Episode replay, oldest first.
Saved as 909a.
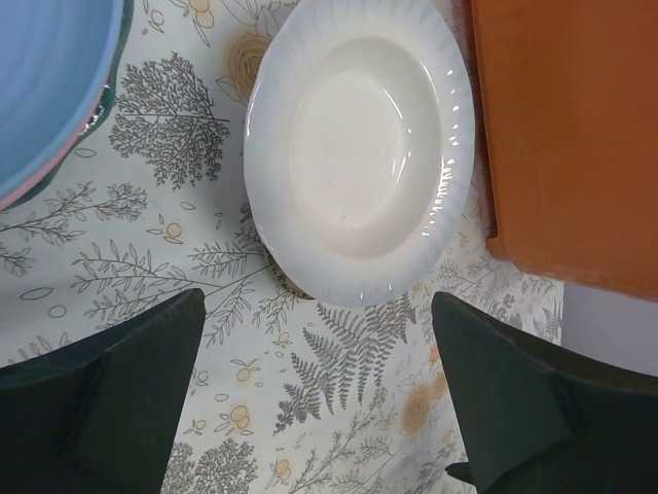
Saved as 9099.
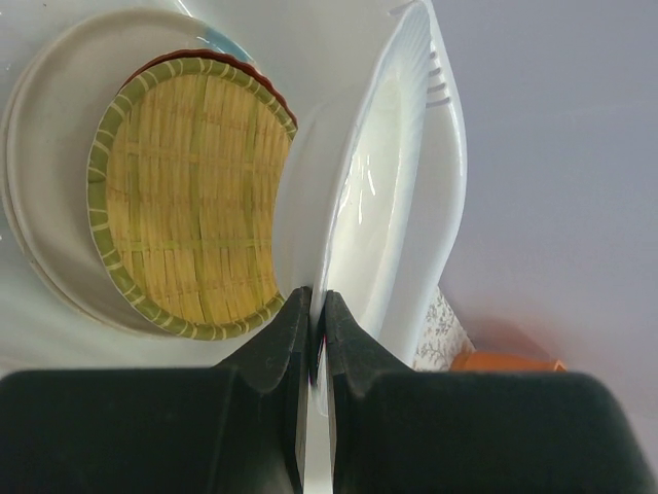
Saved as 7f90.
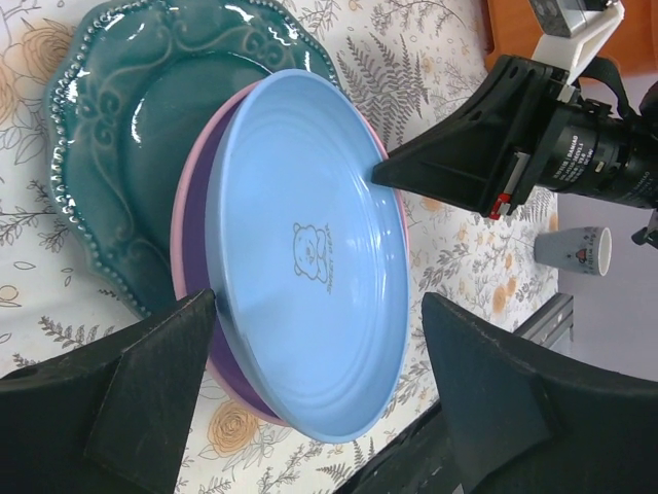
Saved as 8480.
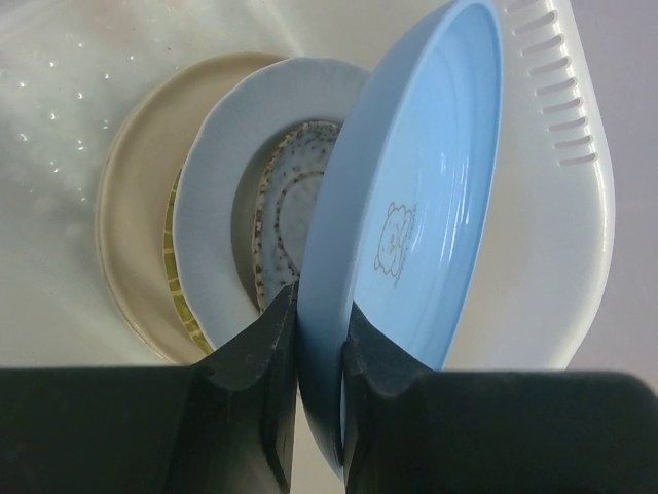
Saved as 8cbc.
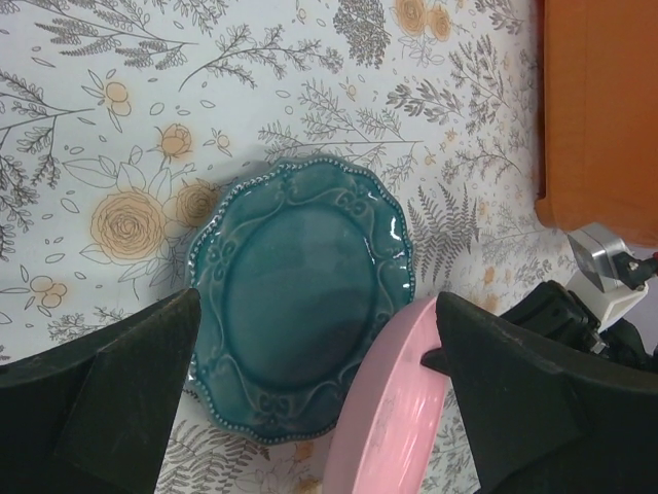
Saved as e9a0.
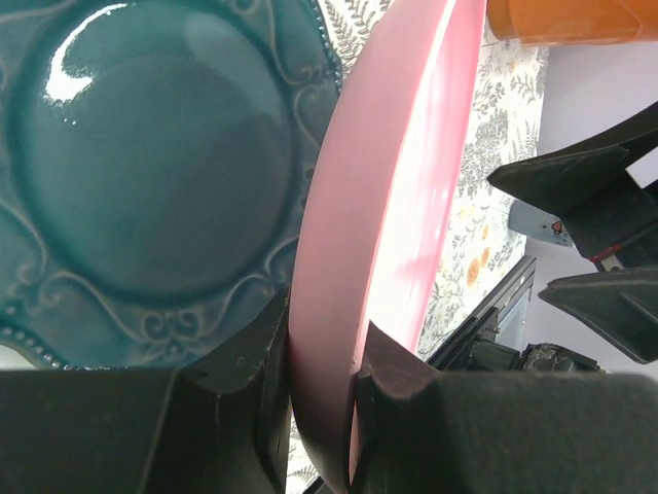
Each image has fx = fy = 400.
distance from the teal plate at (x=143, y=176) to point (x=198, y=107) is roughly 0.041 m
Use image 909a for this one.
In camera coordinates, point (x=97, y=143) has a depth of 0.177 m.
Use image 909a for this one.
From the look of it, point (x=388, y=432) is 0.347 m from the camera.
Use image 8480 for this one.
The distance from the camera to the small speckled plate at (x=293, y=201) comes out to 0.221 m.
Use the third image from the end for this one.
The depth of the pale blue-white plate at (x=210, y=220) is 0.179 m.
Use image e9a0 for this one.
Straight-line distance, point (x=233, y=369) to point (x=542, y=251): 0.789 m.
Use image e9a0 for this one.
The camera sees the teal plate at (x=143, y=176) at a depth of 0.172 m.
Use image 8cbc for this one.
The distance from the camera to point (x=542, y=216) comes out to 0.517 m.
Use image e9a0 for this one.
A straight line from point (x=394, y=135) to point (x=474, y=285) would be 0.508 m long.
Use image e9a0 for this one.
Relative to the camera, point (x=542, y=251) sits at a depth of 0.740 m.
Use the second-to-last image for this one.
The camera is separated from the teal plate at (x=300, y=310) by 0.294 m.
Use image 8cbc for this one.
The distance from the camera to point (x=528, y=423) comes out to 0.084 m.
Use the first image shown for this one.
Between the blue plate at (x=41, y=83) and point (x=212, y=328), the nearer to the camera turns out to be the blue plate at (x=41, y=83).
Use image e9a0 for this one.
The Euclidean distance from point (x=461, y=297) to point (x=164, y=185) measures 0.431 m.
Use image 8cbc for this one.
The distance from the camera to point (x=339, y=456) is 0.211 m.
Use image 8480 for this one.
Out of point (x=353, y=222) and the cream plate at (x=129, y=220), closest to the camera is point (x=353, y=222).
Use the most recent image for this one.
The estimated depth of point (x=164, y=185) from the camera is 0.180 m.
